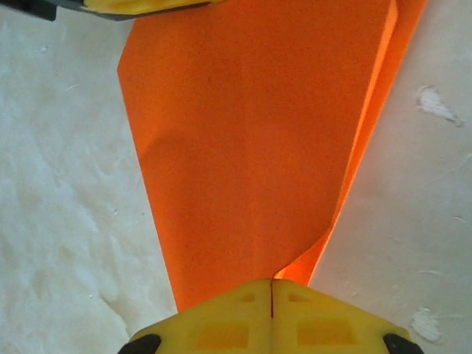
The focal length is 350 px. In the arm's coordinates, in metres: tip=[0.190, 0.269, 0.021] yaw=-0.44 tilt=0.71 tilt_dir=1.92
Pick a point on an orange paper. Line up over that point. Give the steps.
Orange paper: at (255, 91)
Going straight down, the gripper lands at: (292, 285)
Offset right in the picture ≈ -0.011 m
Offset up in the picture ≈ 0.059 m
Picture right, in the arm's axes = (cos(yaw), sin(yaw)) = (cos(-0.44), sin(-0.44)) = (0.905, -0.426)
Picture up, in the arm's axes = (-sin(yaw), cos(yaw)) = (0.426, 0.905)
Move = offset right · picture right + offset up · picture up = -0.011 · (0.905, -0.426) + 0.059 · (0.426, 0.905) = (0.015, 0.058) m
Goal = tip + move = (0.190, 0.269) + (0.015, 0.058) = (0.205, 0.327) m
Length of the move = √(0.015² + 0.058²) = 0.060 m
Already lined up (within 0.02 m)? 0.060 ≥ 0.02, so no
